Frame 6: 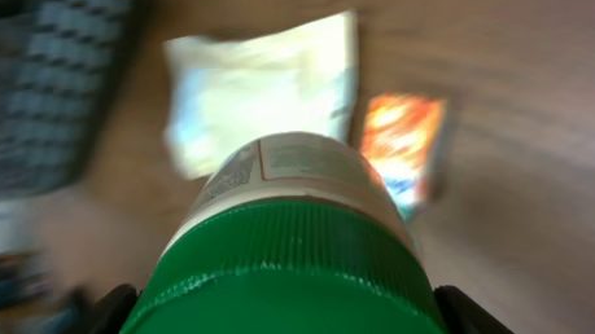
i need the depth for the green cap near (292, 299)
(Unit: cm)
6.6
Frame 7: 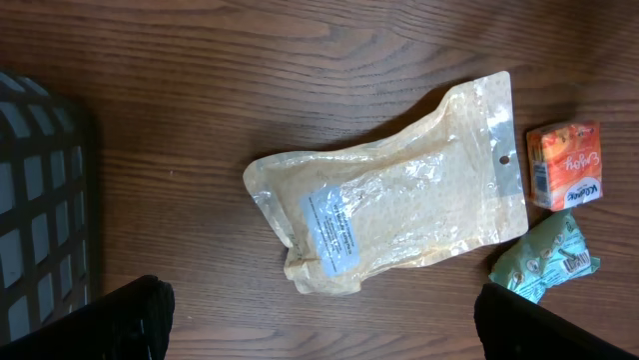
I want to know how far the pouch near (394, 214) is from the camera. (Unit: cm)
26.8
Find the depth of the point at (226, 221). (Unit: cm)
28.8
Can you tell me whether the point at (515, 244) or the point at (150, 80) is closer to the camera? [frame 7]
point at (150, 80)
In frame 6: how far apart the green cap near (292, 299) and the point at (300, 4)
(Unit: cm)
37.6
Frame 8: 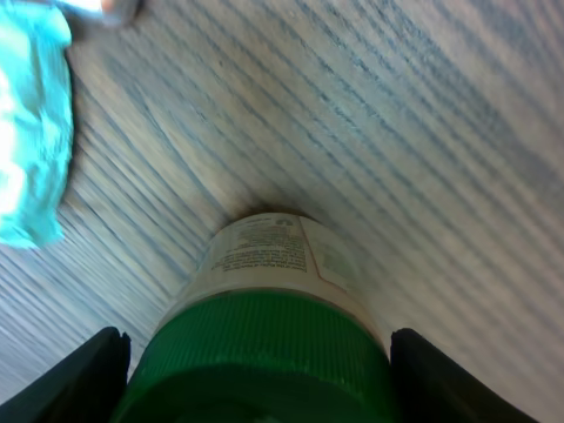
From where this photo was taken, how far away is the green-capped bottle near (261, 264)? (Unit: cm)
9.5
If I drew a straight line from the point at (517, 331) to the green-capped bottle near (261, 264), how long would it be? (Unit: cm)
14.4
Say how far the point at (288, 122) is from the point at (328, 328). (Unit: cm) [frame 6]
30.0
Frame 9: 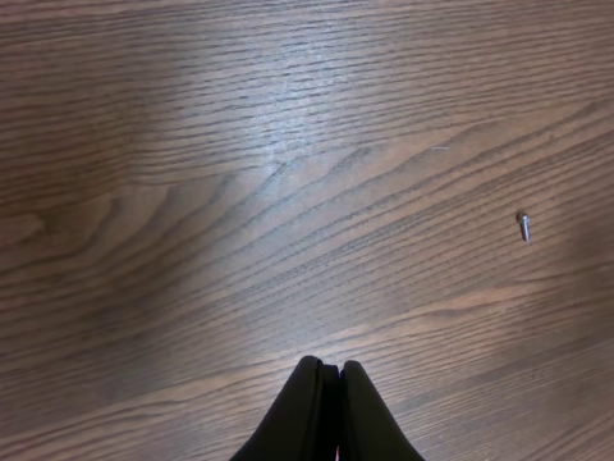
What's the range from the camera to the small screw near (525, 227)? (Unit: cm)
29.4
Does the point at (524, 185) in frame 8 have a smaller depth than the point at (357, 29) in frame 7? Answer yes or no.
Yes
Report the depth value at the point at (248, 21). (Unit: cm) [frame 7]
25.3
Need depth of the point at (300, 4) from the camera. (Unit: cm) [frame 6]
39.8
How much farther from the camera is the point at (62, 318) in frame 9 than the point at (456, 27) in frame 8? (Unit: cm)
10.1
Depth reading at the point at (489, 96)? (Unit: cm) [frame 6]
28.8
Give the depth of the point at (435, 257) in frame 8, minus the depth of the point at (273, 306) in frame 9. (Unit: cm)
-10.3
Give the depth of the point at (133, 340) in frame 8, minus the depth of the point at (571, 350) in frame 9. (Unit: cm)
-17.5
